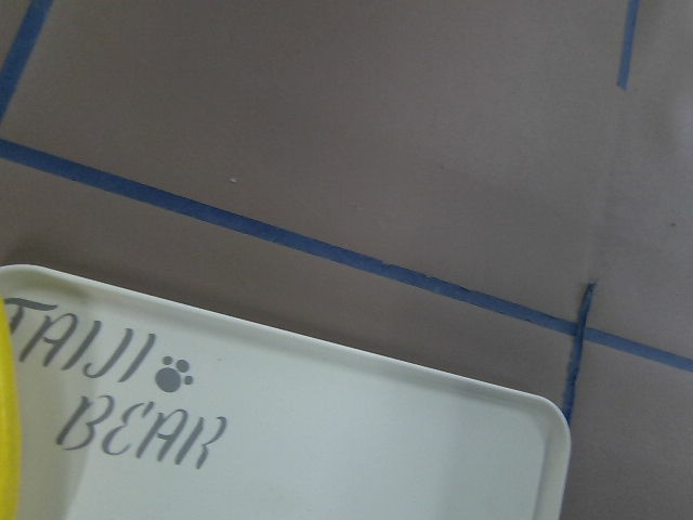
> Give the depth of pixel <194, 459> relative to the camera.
10.9 inches.
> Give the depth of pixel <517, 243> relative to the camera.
14.4 inches.
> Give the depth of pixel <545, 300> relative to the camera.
14.5 inches.
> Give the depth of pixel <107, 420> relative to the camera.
10.4 inches.
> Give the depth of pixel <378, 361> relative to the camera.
12.3 inches.
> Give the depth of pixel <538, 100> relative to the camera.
15.1 inches.
